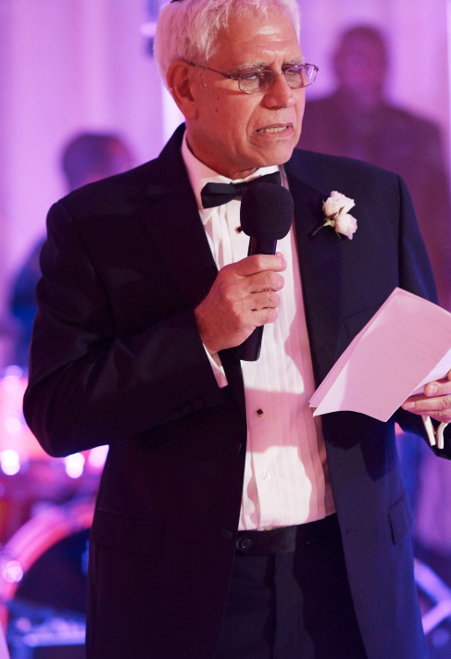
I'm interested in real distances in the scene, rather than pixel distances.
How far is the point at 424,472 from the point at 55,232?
2912mm

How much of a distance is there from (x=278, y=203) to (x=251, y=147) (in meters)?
0.52

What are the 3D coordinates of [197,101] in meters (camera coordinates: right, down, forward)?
(-0.06, -0.51, 3.75)

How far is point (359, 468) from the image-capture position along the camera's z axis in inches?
142

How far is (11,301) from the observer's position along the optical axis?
619 cm

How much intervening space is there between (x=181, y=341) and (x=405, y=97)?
300cm

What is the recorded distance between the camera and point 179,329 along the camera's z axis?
3.38 m

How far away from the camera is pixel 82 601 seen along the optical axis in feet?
20.7

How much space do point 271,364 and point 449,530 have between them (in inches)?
116

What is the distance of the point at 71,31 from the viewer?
6.04 metres

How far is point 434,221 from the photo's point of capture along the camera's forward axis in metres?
6.22

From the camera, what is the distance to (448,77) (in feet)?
20.0

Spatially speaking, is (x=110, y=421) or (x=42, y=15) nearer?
(x=110, y=421)

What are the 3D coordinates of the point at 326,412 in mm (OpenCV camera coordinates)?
(199, 163, 3272)

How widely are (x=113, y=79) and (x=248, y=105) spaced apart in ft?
8.49

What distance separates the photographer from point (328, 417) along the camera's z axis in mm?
3553

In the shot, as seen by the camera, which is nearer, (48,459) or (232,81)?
(232,81)

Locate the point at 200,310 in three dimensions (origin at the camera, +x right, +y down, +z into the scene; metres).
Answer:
(-0.05, -0.04, 3.33)

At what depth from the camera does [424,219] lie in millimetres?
6216

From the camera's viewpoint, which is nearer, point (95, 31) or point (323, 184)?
point (323, 184)

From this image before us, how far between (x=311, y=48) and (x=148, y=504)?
2.83 m
